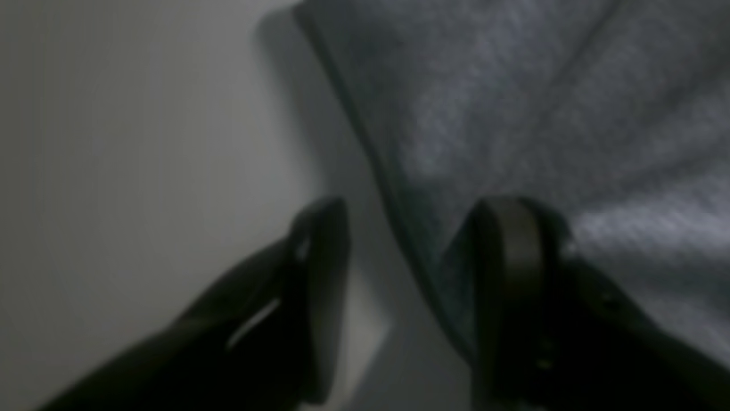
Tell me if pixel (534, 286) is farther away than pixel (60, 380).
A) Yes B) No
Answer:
B) No
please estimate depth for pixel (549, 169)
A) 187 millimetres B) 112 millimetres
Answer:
B) 112 millimetres
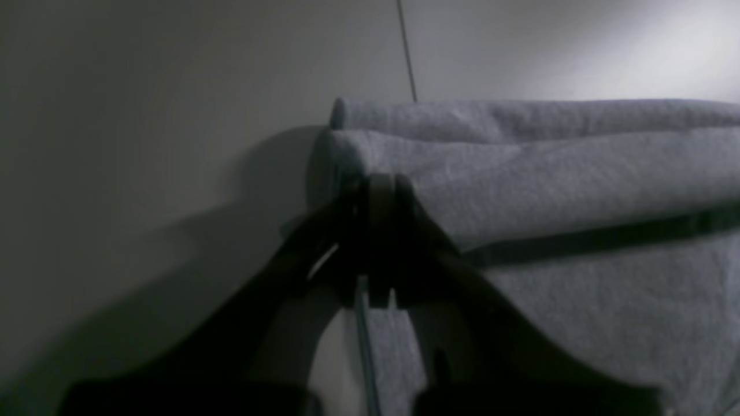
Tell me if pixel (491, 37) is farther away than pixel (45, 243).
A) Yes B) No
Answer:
A) Yes
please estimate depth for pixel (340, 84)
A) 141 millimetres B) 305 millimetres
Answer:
A) 141 millimetres
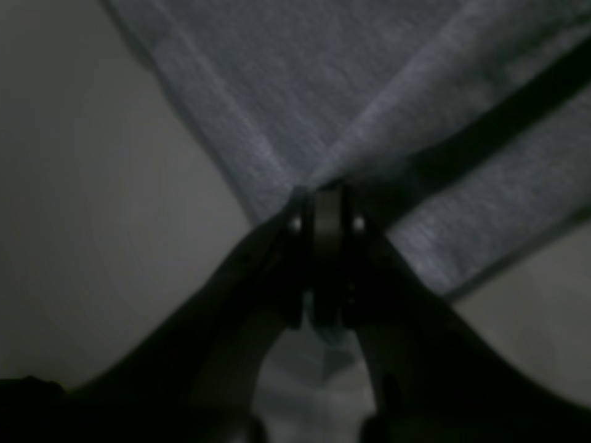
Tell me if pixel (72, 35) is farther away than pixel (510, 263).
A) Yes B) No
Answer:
A) Yes
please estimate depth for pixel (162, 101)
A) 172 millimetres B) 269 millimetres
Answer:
A) 172 millimetres
